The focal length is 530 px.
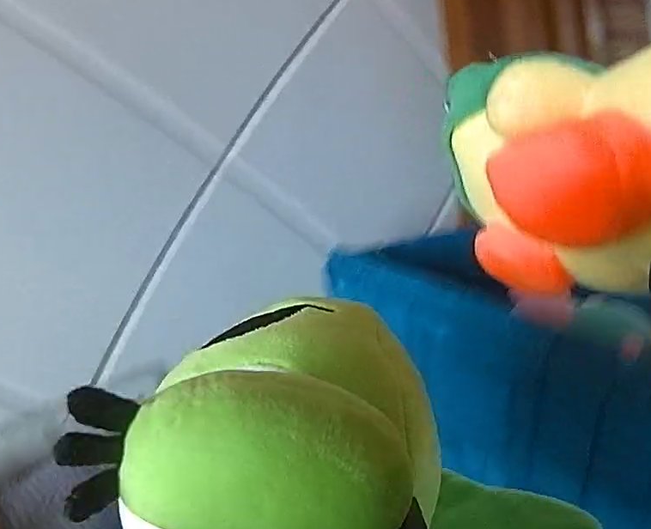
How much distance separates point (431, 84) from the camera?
946 millimetres

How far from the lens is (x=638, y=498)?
0.291 metres

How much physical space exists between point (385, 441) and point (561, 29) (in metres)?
1.097

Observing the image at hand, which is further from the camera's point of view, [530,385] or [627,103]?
[530,385]

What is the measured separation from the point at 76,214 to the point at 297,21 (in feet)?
1.435

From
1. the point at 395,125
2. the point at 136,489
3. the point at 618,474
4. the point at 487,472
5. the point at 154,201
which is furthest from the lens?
the point at 395,125

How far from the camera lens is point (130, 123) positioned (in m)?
0.644

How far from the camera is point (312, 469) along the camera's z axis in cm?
9.1

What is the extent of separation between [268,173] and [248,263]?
137 millimetres

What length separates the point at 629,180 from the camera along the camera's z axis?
121mm

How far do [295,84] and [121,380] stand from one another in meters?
0.504

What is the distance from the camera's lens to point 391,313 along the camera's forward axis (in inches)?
21.78

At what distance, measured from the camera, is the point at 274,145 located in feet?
2.543

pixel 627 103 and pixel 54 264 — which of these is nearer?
pixel 627 103

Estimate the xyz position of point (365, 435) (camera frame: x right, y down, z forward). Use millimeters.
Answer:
(8, 32, 96)

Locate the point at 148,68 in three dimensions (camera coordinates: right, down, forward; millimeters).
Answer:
(-230, -271, 645)

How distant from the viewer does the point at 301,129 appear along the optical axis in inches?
31.44

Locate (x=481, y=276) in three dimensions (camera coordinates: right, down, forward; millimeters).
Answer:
(241, 14, 796)

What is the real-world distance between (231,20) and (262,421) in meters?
0.733

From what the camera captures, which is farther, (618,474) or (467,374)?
(467,374)

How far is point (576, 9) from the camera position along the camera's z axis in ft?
3.171

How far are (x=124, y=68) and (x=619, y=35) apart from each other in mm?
1196

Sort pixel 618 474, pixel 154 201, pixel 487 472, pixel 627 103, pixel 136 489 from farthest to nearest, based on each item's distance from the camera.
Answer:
1. pixel 154 201
2. pixel 487 472
3. pixel 618 474
4. pixel 627 103
5. pixel 136 489
